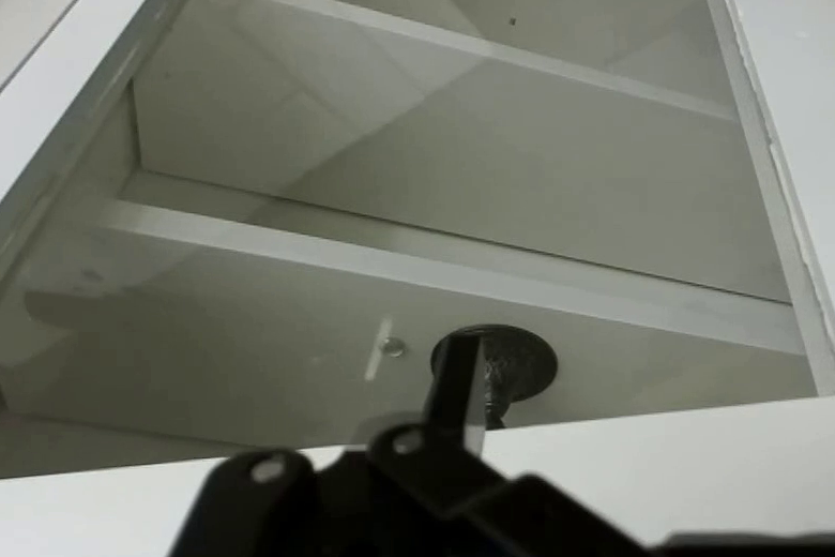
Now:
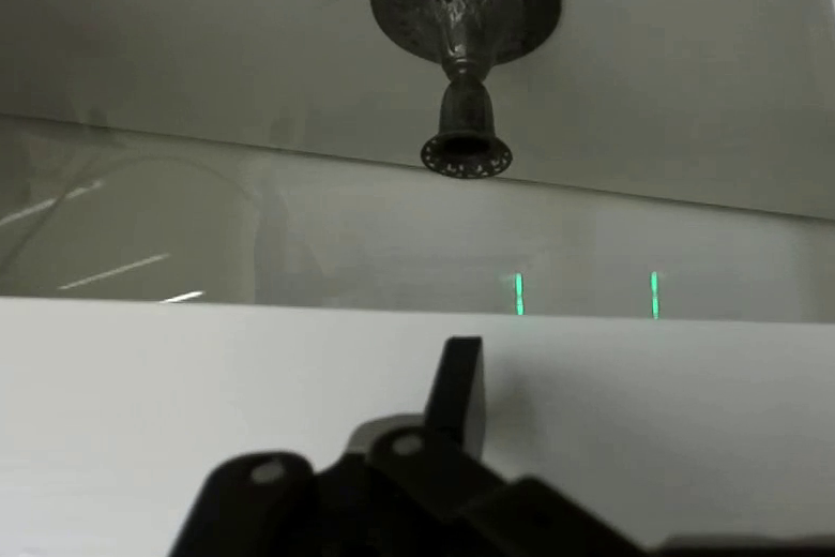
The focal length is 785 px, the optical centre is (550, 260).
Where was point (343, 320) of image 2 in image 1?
out of view
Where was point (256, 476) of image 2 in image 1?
on the gripper
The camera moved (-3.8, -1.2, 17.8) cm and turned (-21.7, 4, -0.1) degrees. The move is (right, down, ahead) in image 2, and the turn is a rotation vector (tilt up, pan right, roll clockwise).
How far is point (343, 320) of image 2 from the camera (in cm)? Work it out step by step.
In image 1: out of view, so can't triangulate
Depth ≈ 17.1 cm
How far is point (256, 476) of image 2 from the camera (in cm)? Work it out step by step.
In image 1: it moves with the camera, so can't triangulate
Depth ≈ 10.5 cm
